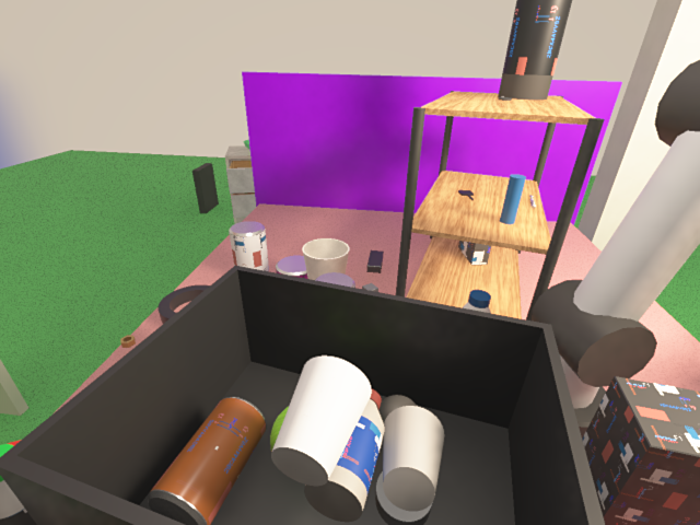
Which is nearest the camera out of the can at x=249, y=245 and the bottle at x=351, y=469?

The bottle is closer to the camera.

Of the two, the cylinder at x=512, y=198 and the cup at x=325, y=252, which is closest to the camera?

The cylinder, it seems.

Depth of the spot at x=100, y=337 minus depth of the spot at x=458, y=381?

By about 128.4 cm.

